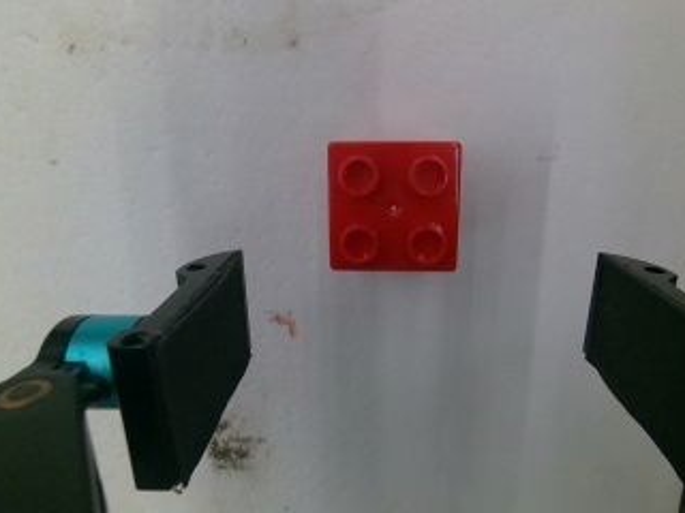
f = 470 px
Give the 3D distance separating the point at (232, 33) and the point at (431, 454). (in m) about 0.156 meters
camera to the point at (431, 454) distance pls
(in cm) about 16.6 centimeters
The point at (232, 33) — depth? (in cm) about 14.4 centimeters
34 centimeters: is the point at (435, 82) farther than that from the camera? no
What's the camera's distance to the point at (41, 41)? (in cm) about 15.2 centimeters
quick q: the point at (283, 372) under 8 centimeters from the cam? no
